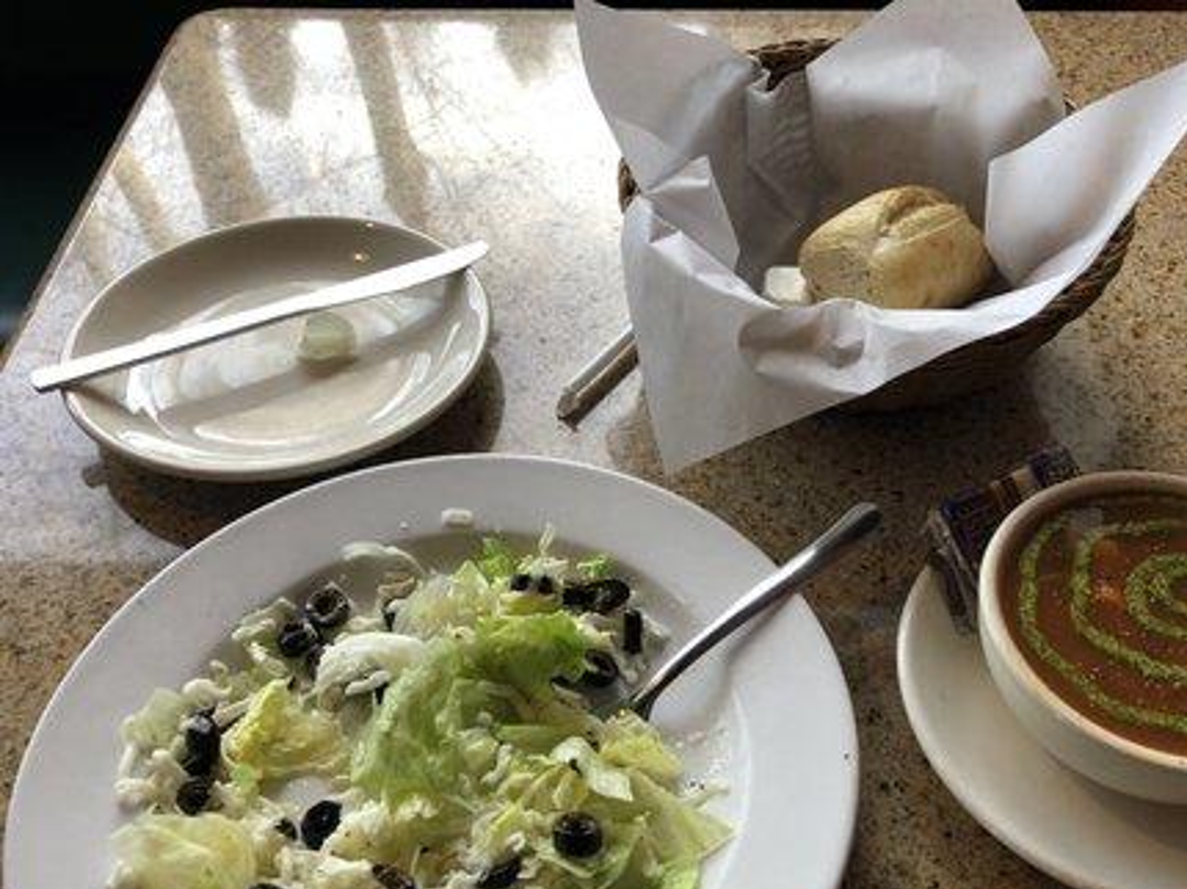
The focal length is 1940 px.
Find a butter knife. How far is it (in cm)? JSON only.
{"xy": [258, 318], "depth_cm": 79.9}
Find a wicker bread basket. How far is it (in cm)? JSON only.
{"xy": [978, 354], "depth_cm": 71.9}
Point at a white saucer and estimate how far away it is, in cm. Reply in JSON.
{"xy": [1141, 829], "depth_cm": 62.5}
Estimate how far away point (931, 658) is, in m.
0.668
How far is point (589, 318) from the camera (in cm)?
85.0
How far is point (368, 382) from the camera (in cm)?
80.4
